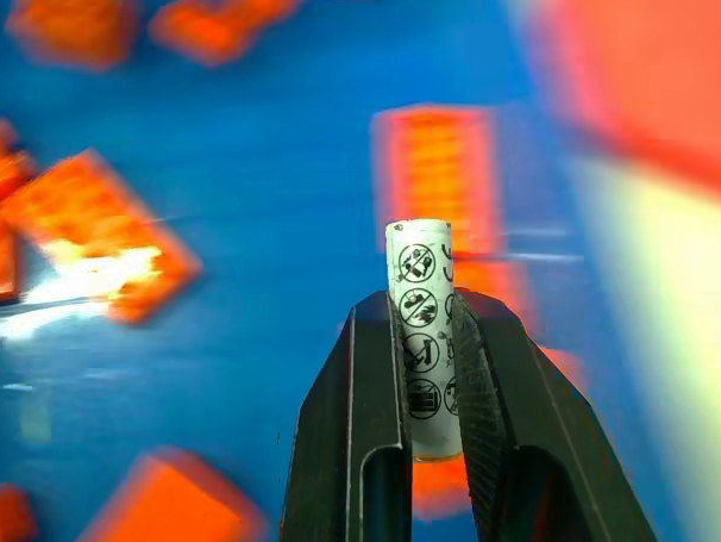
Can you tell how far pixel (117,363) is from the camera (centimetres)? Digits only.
15.7
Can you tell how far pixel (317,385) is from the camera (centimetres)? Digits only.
6.9
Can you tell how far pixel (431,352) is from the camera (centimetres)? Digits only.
8.9
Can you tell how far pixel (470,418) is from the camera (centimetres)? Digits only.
7.3
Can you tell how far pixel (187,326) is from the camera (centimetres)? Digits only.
16.3
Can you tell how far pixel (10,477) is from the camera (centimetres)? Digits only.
14.3
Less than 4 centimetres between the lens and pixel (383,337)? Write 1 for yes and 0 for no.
0
